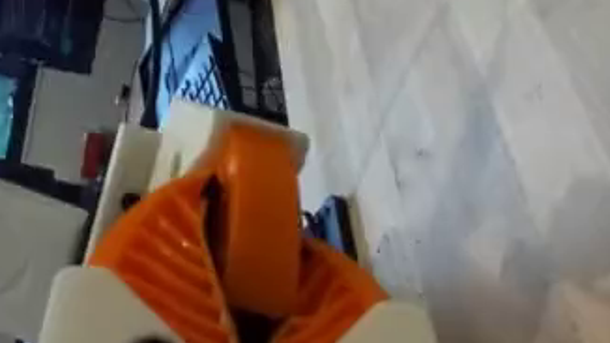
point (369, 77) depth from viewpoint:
494 millimeters
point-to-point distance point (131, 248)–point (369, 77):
350 millimeters
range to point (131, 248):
166 millimeters
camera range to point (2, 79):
2985 millimeters
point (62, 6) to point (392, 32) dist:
1572 millimeters
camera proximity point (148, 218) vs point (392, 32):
point (148, 218)
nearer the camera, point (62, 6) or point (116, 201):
point (116, 201)
